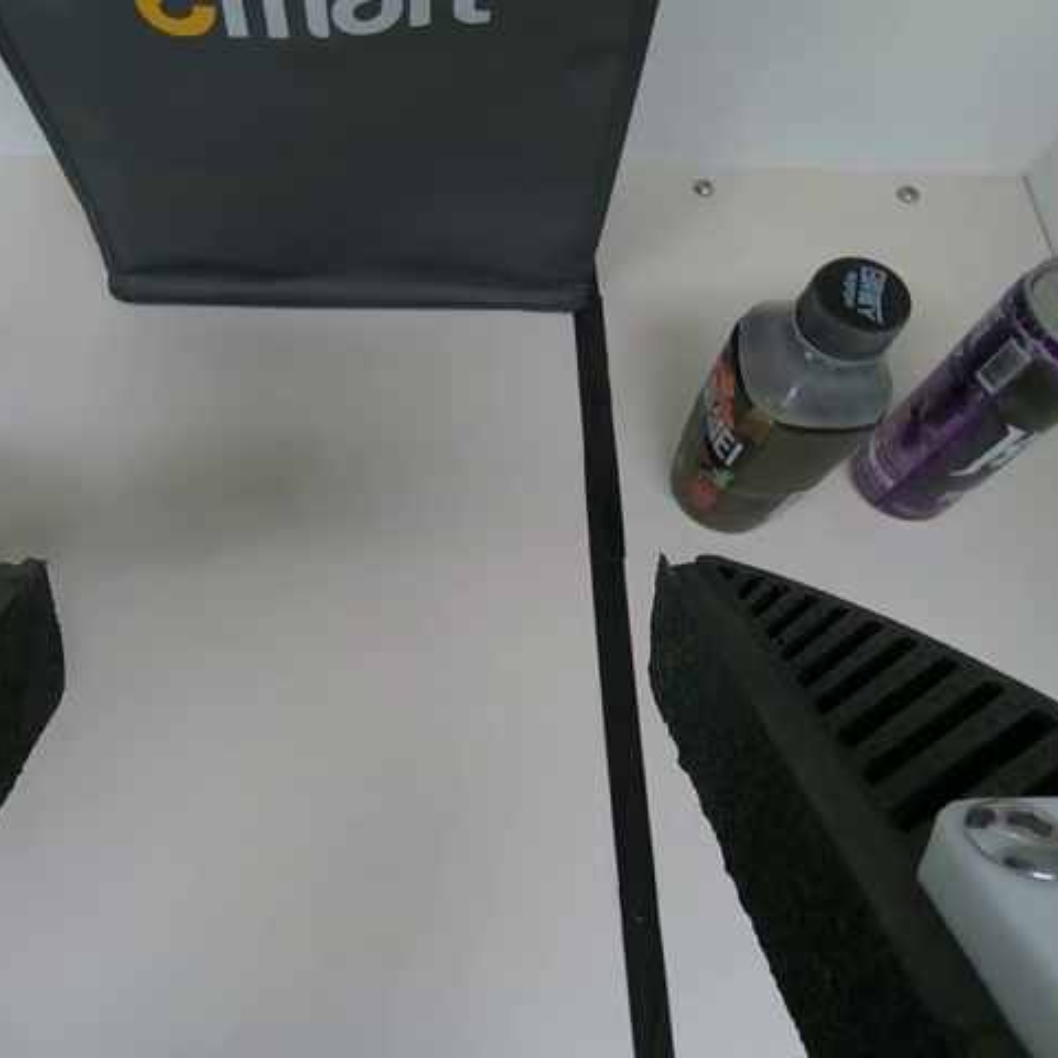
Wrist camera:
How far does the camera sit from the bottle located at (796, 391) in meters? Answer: About 0.371 metres from the camera.
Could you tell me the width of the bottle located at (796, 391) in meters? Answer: Close to 0.072 metres.
